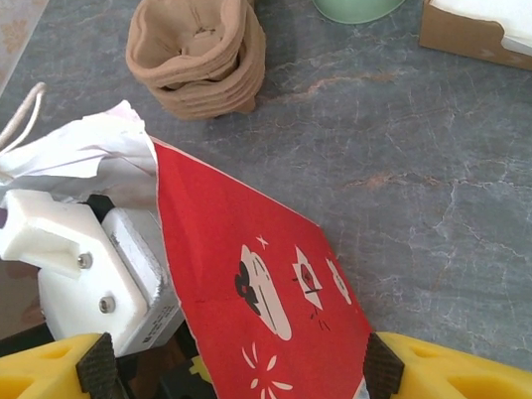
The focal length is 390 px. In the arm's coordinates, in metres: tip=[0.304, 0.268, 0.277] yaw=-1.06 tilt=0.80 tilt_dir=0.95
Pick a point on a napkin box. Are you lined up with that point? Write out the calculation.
Napkin box: pixel (448, 33)
Where the gripper would land, going straight down: (355, 319)
Error right in the image ≈ 0.090 m
Error up in the image ≈ 0.226 m
Image right, in the arm's axes = (cos(yaw), sin(yaw)) = (cos(-1.06), sin(-1.06)) = (0.489, -0.872)
Image up, in the arm's axes = (-sin(yaw), cos(yaw)) = (0.872, 0.489)
Move = error right · image right + error up · image up = 0.090 · (0.489, -0.872) + 0.226 · (0.872, 0.489) = (0.241, 0.032) m
New position = tip + move = (0.304, 0.268) + (0.241, 0.032) = (0.545, 0.300) m
Length of the move = √(0.241² + 0.032²) = 0.243 m
Lined up (within 0.02 m)? 0.243 ≥ 0.02, so no
